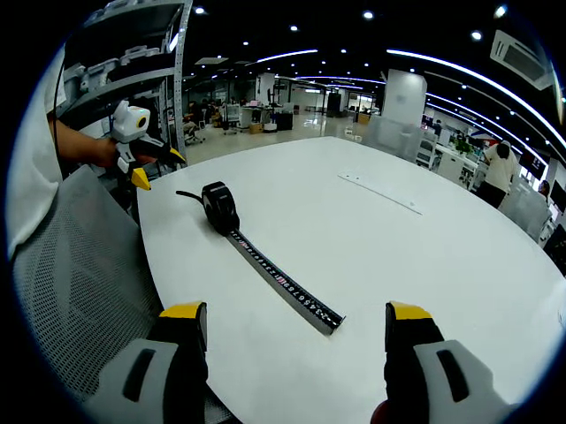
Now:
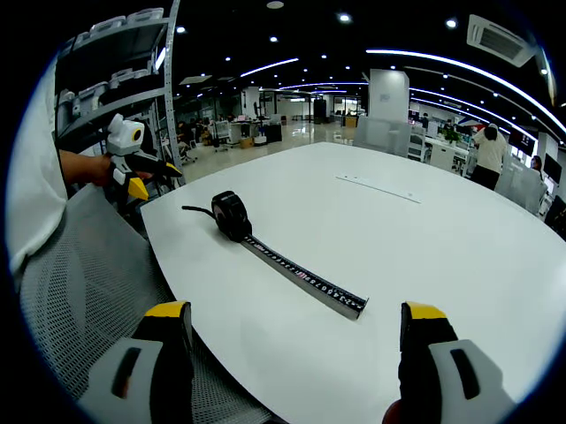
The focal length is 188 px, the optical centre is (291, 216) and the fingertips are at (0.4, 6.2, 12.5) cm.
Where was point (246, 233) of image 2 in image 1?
[232, 227]
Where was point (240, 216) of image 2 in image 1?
[227, 210]
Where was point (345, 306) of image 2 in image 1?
[321, 320]
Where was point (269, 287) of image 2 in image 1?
[247, 288]
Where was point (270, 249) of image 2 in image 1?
[253, 247]
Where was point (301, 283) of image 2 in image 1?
[279, 289]
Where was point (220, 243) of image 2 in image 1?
[206, 234]
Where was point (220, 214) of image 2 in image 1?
[208, 205]
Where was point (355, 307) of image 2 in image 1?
[330, 324]
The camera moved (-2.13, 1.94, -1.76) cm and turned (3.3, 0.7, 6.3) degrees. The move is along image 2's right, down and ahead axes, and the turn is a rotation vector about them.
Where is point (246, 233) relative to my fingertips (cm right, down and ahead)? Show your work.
Match in image 1: (232, 227)
Lens distortion: small
Without the rotation = (232, 227) rotated by (-3.3, -0.7, -6.3) degrees = (231, 245)
Shift in x = 231 - 246 = -15 px
Pixels from centre = 231 - 291 = -60 px
Depth = (focal length × move right - pixels from centre × move ahead) / shift = (188 × (-2.13) - (-60) × (-1.76)) / (-15) = (-400.44 - 105.6) / (-15) = -506.04 / (-15) = 33.7 cm
Right of the camera = (x - centre x) × depth / focal length = (246 - 291) × 33.7 / 188 = -8.1 cm
Down from the camera = (y - centre y) × depth / focal length = (233 - 216) × 33.7 / 188 = 3.0 cm
From the fingertips = (right, down, depth) - fingertips = (-8.1, 3.0, 33.7) - (0.4, 6.2, 12.5) = (-8.5, -3.2, 21.2) cm
Between the fingers? no
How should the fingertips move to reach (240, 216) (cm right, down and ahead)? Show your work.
Match in image 1: (227, 210)
Lens distortion: too large to triangulate
Depth by eye ≈ 33.4 cm
Right of the camera ≈ -9.3 cm
Down from the camera ≈ 0.0 cm
From the fingertips = (right, down, depth) - fingertips = (-9.3, 0.0, 33.4) - (0.4, 6.2, 12.5) = (-9.7, -6.2, 20.9) cm
Between the fingers? no
